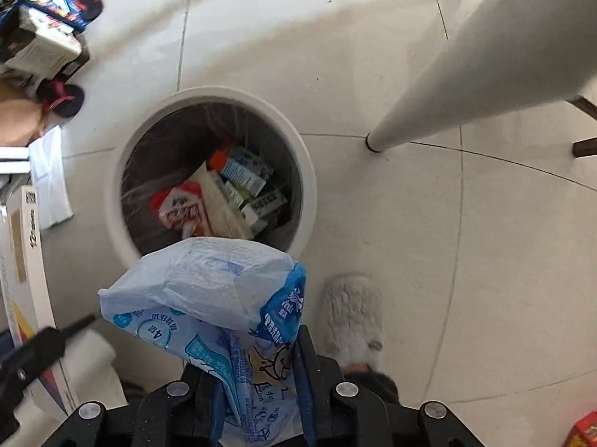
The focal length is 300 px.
Checking the round white bin against the fluffy grey slipper, the one with less depth is the round white bin.
Judging from the image, the fluffy grey slipper is about 16.2 cm long.
The round white bin at pixel [177, 135] and the fluffy grey slipper at pixel [352, 303] are 38.6 cm apart.
